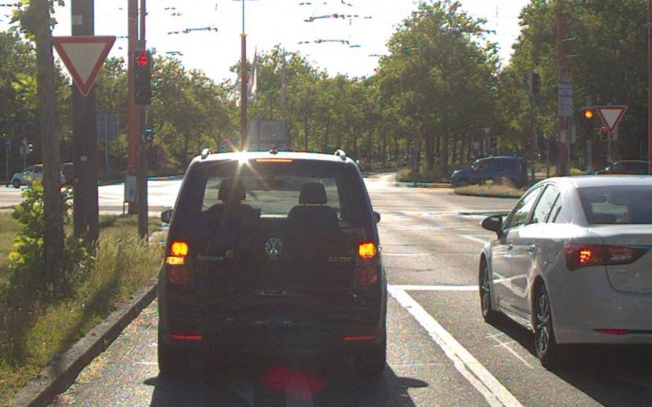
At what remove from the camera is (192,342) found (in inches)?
313

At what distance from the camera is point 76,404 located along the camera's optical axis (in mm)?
7390

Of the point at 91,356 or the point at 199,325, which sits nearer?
the point at 199,325

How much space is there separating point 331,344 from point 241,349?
0.67 m

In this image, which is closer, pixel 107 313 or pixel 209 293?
pixel 209 293

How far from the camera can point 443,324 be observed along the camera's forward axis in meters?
11.3

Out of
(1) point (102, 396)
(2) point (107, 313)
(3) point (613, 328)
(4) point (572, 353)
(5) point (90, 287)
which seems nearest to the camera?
(1) point (102, 396)

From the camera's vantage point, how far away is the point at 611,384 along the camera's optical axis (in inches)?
327

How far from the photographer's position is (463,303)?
13.2 meters

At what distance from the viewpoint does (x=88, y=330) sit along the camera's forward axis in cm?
954

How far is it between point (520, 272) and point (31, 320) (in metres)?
4.27

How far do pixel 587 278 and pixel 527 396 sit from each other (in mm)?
1102

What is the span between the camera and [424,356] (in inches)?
370

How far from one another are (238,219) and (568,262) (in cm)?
279

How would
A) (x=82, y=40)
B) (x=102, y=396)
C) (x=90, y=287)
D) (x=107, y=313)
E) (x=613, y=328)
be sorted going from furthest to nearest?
(x=82, y=40), (x=90, y=287), (x=107, y=313), (x=613, y=328), (x=102, y=396)

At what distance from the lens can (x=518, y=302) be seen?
10500mm

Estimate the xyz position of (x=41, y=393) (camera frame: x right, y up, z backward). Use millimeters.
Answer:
(-1799, -1145, -7161)

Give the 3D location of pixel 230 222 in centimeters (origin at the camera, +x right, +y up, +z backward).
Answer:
(-82, -15, -964)

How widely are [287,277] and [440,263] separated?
36.0 ft

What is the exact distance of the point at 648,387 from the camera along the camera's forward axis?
8.17 meters

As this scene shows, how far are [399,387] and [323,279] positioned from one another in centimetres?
93

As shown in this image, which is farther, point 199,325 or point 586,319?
point 586,319

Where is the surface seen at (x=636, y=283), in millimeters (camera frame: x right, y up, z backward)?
(2242, -545, -8299)
